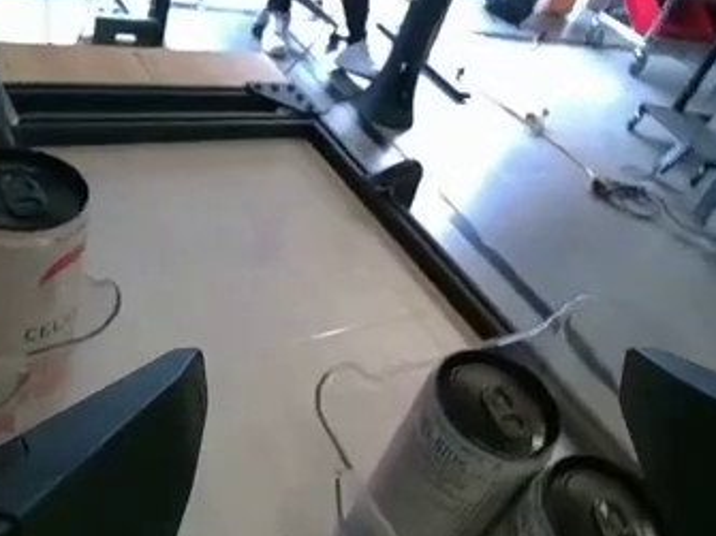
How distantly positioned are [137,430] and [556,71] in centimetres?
444.7

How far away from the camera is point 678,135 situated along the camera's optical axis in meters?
3.547

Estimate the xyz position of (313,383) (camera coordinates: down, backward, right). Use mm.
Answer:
(78, -469, -30)

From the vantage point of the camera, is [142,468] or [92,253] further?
[92,253]

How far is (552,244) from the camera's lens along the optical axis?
8.488ft

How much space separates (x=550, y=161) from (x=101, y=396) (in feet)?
10.659

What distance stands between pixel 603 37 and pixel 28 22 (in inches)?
153.66

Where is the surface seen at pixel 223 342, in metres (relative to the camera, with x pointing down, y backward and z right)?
(0.050, -0.469, -0.091)

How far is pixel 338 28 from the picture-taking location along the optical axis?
3163mm

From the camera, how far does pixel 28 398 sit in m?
0.315

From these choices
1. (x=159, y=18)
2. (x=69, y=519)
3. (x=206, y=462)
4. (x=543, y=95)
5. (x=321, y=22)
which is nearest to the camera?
(x=69, y=519)

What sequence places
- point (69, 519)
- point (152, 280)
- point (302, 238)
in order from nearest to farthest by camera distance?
point (69, 519), point (152, 280), point (302, 238)

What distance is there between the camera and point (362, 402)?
47.1 centimetres

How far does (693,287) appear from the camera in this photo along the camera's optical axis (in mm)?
2702

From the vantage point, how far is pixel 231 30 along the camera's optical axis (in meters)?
3.047

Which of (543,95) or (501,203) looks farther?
(543,95)

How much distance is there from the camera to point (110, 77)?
2.253ft

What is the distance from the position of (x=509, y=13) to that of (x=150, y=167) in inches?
163.29

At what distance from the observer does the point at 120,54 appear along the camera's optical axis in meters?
0.733

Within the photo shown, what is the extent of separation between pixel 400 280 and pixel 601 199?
2.669 m

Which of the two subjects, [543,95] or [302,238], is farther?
[543,95]

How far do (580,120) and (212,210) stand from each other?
343.7 centimetres

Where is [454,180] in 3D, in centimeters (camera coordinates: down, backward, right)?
(-34.3, -271.2, 37.6)
